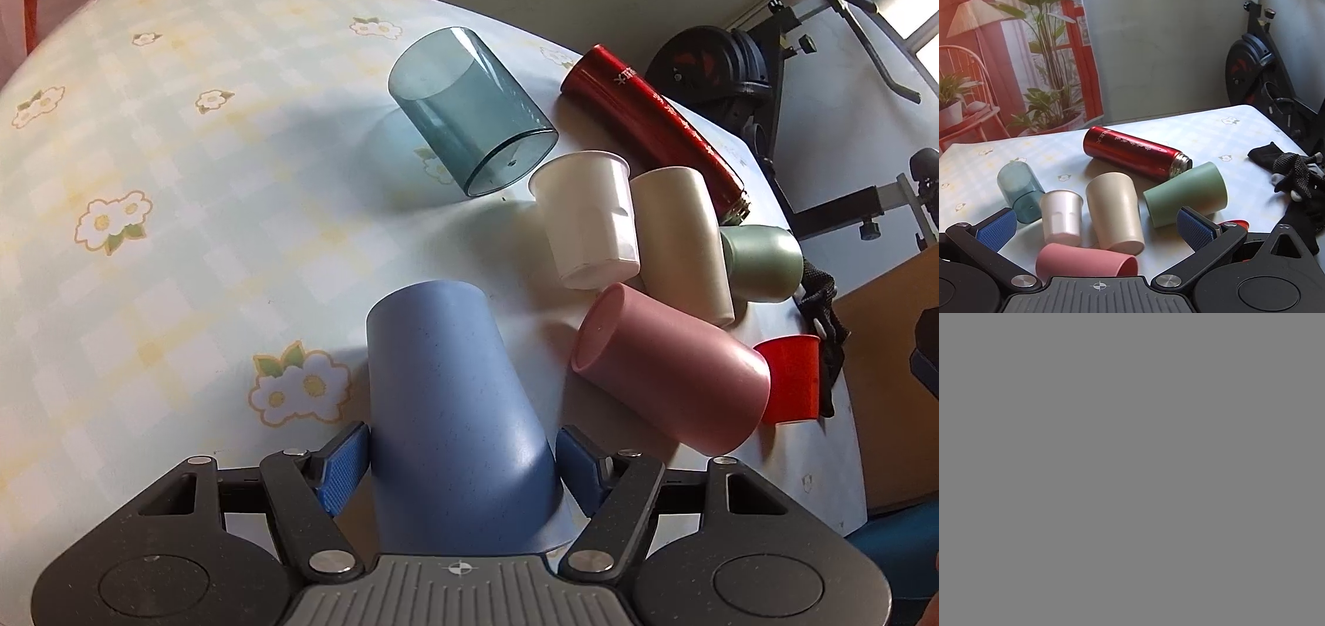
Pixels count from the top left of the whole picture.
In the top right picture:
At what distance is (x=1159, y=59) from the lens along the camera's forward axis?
4.426ft

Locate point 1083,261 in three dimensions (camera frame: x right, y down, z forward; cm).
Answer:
(-4.6, 10.6, 23.0)

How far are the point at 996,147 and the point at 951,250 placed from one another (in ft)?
1.83

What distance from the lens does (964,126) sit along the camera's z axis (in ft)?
2.68

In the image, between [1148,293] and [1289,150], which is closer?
[1148,293]

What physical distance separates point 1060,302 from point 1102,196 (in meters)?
0.26

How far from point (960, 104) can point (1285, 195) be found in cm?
103.8

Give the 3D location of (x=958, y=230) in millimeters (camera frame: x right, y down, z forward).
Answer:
(-64, 29, 72)

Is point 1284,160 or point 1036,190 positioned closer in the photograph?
point 1036,190

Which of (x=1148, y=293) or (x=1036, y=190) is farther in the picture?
(x=1036, y=190)

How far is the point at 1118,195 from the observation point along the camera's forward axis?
30.4 centimetres

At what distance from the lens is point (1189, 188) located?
302 mm

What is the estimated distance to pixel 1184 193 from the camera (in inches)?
11.88

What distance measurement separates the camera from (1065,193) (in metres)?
0.32

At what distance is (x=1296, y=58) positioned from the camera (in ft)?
3.25

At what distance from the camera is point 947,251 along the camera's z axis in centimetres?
6.7

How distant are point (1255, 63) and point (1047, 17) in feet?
3.12

